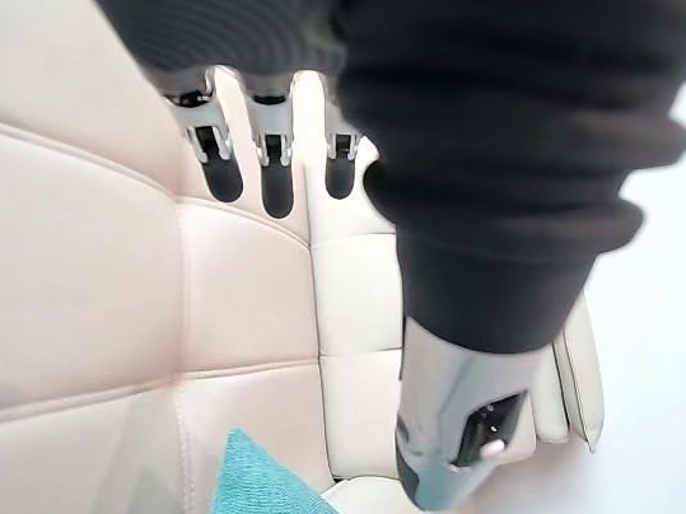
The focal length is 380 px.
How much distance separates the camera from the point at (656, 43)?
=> 4.5cm
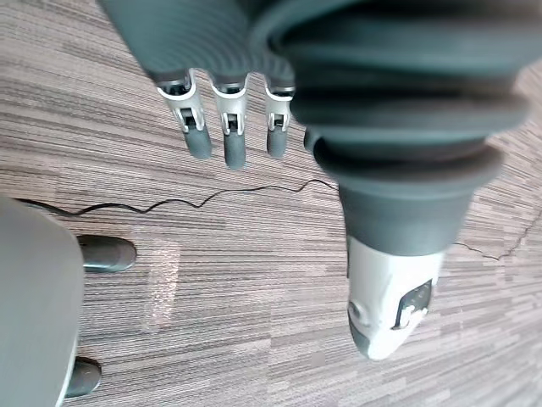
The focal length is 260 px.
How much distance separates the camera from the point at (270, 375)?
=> 68.4cm
